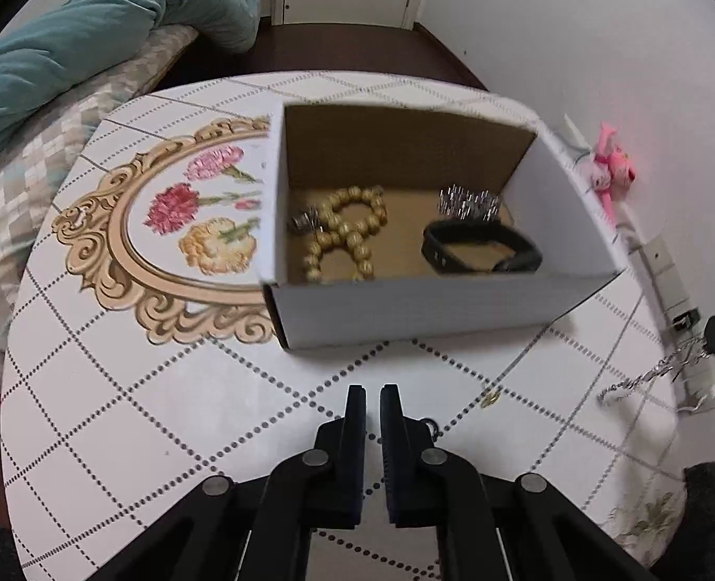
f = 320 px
1. How far are the table at [158, 426] and the spot at pixel [272, 430] from each other?
6.6 centimetres
2. farther from camera: the spot at pixel [625, 228] than the table at [158, 426]?
yes
3. What depth would a depth sensor at the camera report for the cardboard box at [420, 305]?
13.3 centimetres
4. How much distance lies between the spot at pixel [155, 187] and the cardboard box at [420, 305], point to point?
22.1 centimetres
5. how far away is the spot at pixel [625, 228] from the spot at pixel [635, 333]
63.6 centimetres
6. camera to the spot at pixel [635, 333] distance pls
20.0 centimetres
7. Measure how much further back the spot at pixel [155, 187] is relative to the spot at pixel [272, 430].
6.4 centimetres
